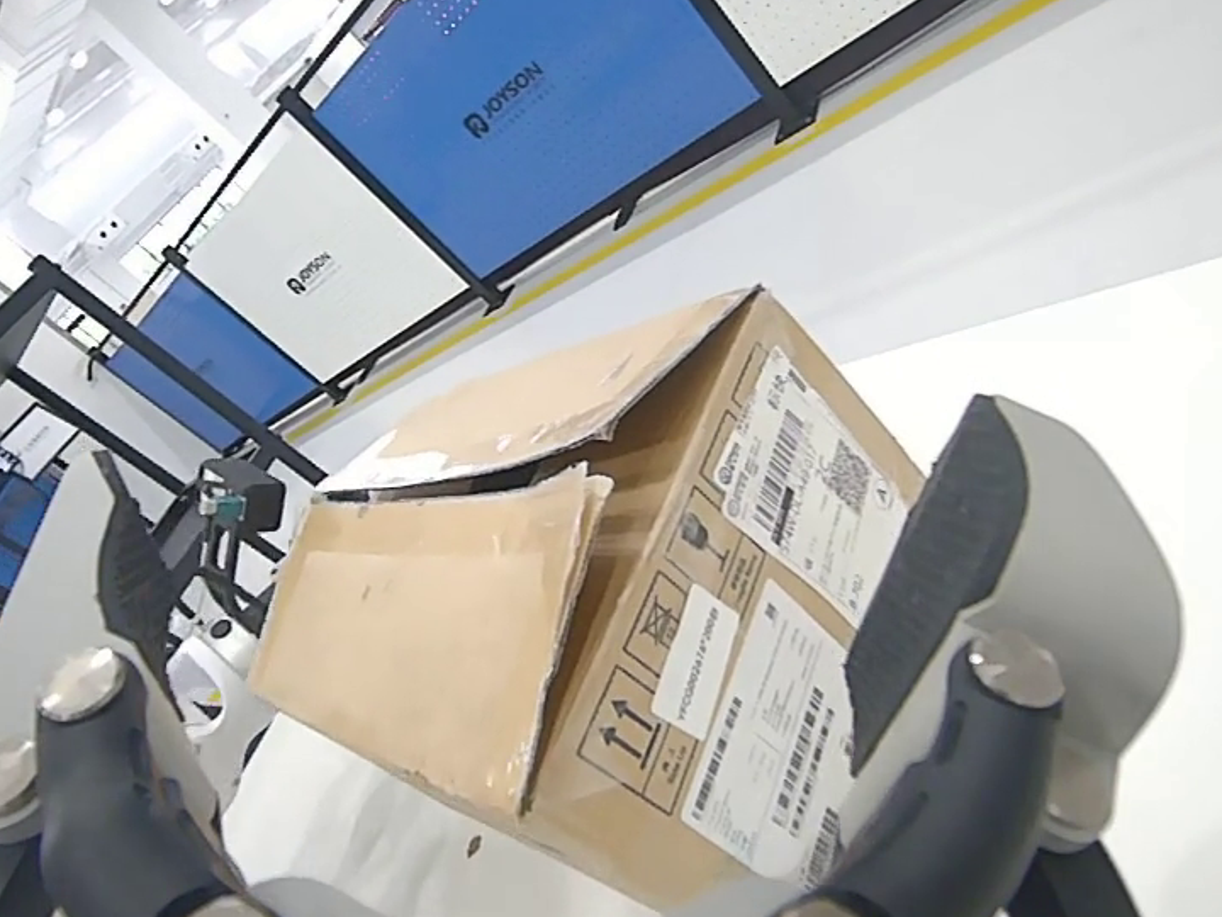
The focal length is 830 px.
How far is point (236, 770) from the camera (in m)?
0.537
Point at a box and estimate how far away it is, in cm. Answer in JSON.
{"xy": [666, 483], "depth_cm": 32.1}
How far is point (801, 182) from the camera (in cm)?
216.0
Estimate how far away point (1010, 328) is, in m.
0.447
